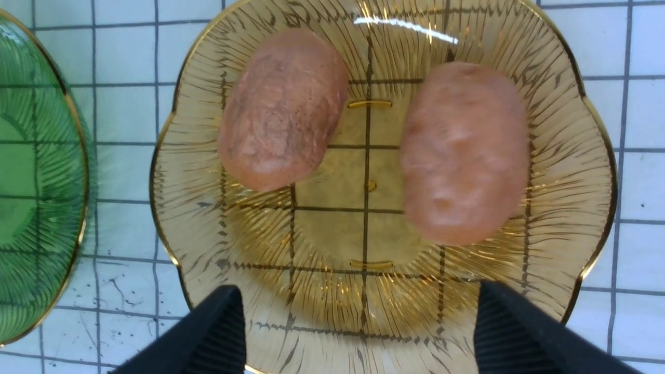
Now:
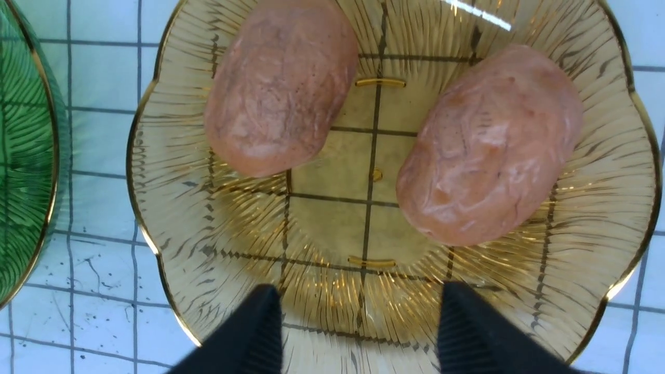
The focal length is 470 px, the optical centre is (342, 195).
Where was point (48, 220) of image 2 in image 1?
[79, 242]
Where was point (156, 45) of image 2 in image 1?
[172, 84]
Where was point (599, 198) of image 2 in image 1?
[567, 192]
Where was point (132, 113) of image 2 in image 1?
[151, 144]
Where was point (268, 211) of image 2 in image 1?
[275, 224]
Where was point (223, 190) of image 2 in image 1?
[235, 207]
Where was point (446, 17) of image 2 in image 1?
[423, 45]
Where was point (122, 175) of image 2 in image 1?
[144, 200]
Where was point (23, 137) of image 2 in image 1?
[53, 172]
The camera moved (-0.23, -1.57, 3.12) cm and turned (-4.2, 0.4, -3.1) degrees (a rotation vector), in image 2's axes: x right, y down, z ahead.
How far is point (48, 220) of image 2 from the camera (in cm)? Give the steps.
Match in image 1: (79, 242)
Lens distortion: small
Without the rotation = (79, 242) rotated by (4.2, -0.4, 3.1) degrees = (74, 193)
Parallax in y = 193 - 220 = -27 px
Pixels from centre = 193 - 195 = -2 px
Depth = (focal length · move down - pixels from centre · move ahead) / parallax = (470 · (-1.57) - (-2) · 3.12) / (-27) = (-737.9 - (-6.24)) / (-27) = -731.66 / (-27) = 27.1 cm
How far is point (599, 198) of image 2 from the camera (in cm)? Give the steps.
Match in image 1: (567, 192)
Lens distortion: small
Without the rotation = (567, 192) rotated by (4.2, -0.4, 3.1) degrees = (564, 170)
Parallax in x = 564 - 599 = -35 px
Pixels from centre = 564 - 342 = 222 px
Depth = (focal length · move right - pixels from centre · move ahead) / parallax = (470 · (-0.23) - 222 · 3.12) / (-35) = (-108.1 - 692.64) / (-35) = -800.74 / (-35) = 22.9 cm
